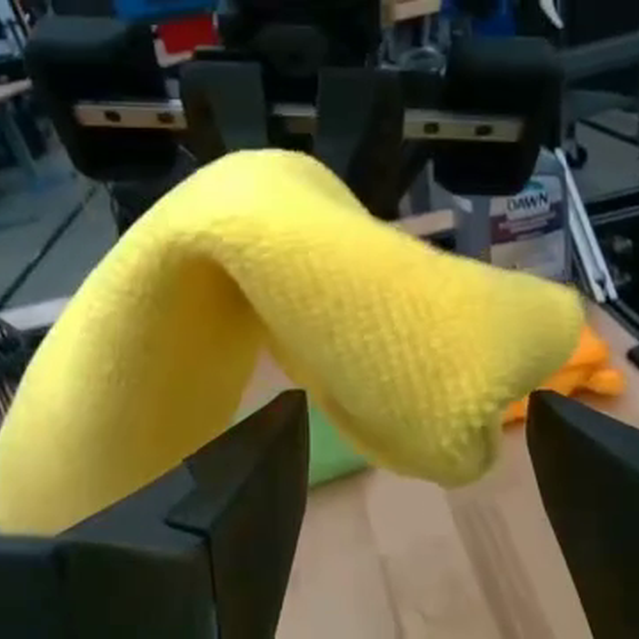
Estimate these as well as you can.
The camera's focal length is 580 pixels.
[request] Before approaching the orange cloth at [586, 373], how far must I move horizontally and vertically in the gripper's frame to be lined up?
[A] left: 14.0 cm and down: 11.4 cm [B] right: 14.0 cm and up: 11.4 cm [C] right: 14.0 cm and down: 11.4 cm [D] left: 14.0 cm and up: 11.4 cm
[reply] C
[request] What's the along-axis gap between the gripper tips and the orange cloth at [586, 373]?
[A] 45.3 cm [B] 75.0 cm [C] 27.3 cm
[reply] C
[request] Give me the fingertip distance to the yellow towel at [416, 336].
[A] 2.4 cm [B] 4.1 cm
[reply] A
